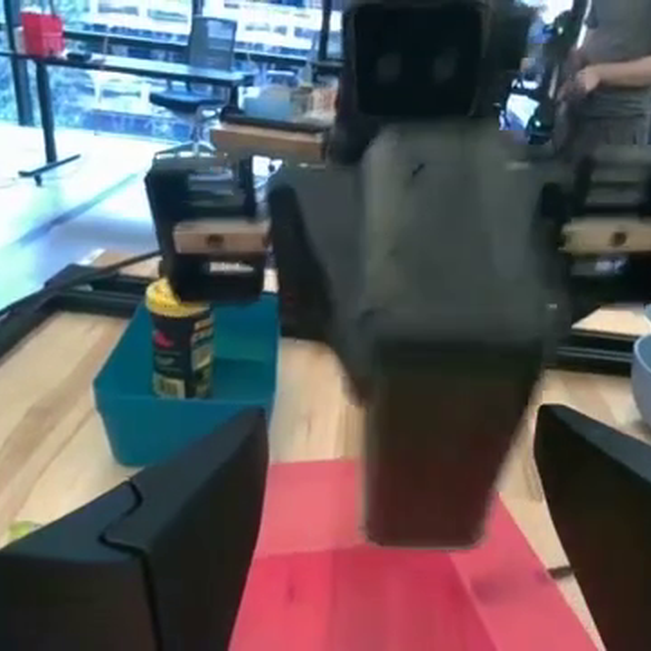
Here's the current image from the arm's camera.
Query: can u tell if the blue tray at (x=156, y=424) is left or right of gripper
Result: Left
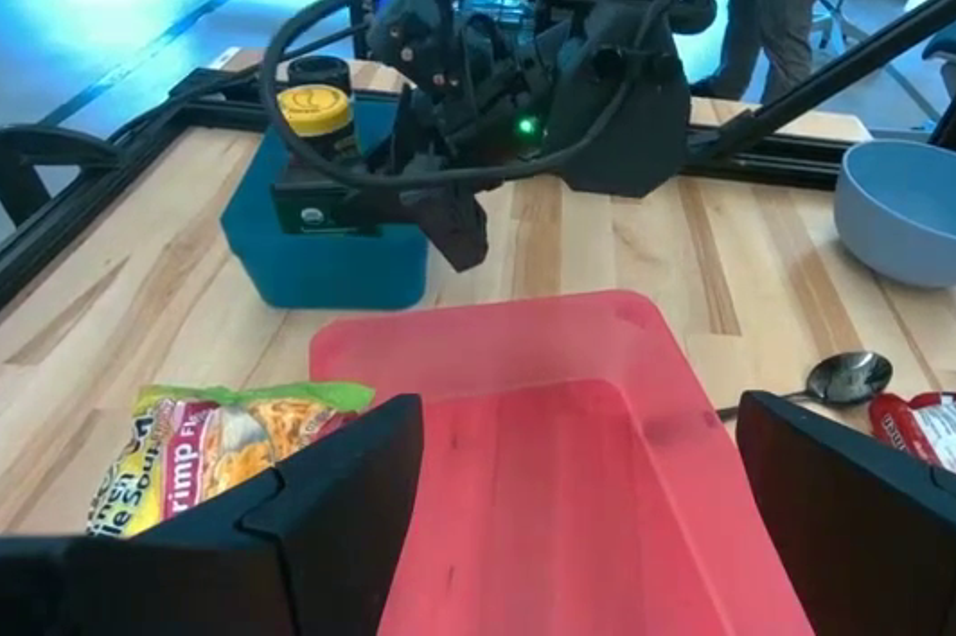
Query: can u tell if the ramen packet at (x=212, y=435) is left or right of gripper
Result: Left
